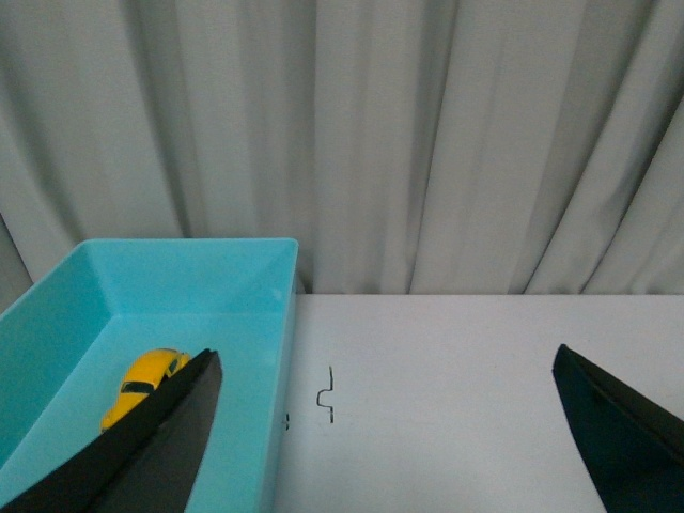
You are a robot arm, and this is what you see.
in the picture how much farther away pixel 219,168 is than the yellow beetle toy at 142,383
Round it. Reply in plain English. Pixel 219,168 sits deeper in the scene than the yellow beetle toy at 142,383, by 8 centimetres.
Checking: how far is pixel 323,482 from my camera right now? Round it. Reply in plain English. Pixel 323,482 is at a depth of 34 centimetres.
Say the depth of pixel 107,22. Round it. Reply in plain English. The depth of pixel 107,22 is 36 centimetres.
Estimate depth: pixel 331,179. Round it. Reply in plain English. Pixel 331,179 appears at a camera distance of 45 centimetres.
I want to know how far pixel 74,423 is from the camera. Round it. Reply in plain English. The picture puts pixel 74,423 at a depth of 38 centimetres.
